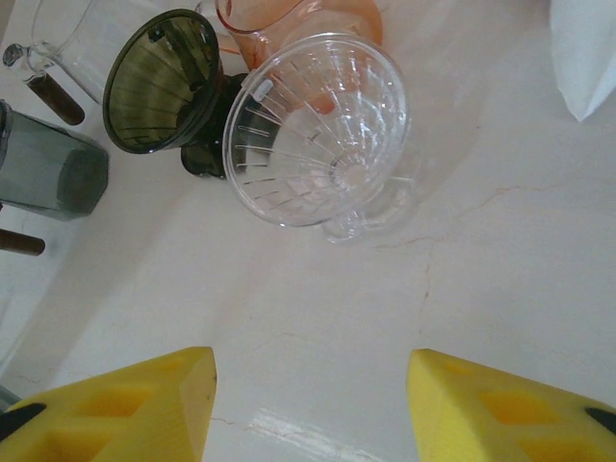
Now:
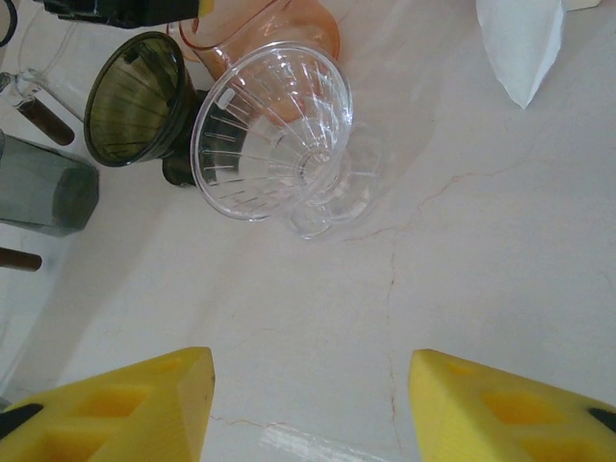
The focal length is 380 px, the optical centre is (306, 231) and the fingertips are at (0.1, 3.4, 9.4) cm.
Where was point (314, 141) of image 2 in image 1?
[350, 140]
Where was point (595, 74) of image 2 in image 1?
out of view
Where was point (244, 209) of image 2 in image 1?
[279, 212]
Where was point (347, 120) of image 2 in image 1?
[401, 124]
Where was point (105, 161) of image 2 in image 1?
[126, 146]
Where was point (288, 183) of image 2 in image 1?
[320, 184]
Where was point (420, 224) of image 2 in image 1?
[459, 236]
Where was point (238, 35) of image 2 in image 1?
[281, 21]
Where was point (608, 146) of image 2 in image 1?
out of view
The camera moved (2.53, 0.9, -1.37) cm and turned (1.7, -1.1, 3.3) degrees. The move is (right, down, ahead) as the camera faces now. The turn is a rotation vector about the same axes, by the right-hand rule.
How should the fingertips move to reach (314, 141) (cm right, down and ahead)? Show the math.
Match in image 1: (350, 140)
Lens distortion: small
Corrected for the turn = (350, 140) rotated by (-1.7, 1.1, -3.3) degrees = (352, 149)
Disparity in x = 352 - 314 = 38 px
Pixels from centre = 352 - 306 = 46 px
Depth = (focal length * move right - pixels from centre * move ahead) / disparity = (380 * 2.53 - 46 * (-1.37)) / 38 = (961.4 - (-63.02)) / 38 = 1024.42 / 38 = 27.0 cm
Right of the camera = (x - centre x) * depth / focal length = (314 - 306) * 27.0 / 380 = 0.6 cm
Down from the camera = (y - centre y) * depth / focal length = (141 - 231) * 27.0 / 380 = -6.4 cm
Offset = (right, down, depth) - fingertips = (0.6, -6.4, 27.0) - (0.1, 3.4, 9.4) = (0.5, -9.8, 17.6) cm
Between the fingers? no
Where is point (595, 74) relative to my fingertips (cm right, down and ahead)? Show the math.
Match in image 1: out of view, so can't triangulate
Depth by eye ≈ 21.2 cm
Right of the camera ≈ 16.4 cm
Down from the camera ≈ -8.9 cm
Offset = (right, down, depth) - fingertips = (16.4, -8.9, 21.2) - (0.1, 3.4, 9.4) = (16.3, -12.3, 11.8) cm
Between the fingers? no
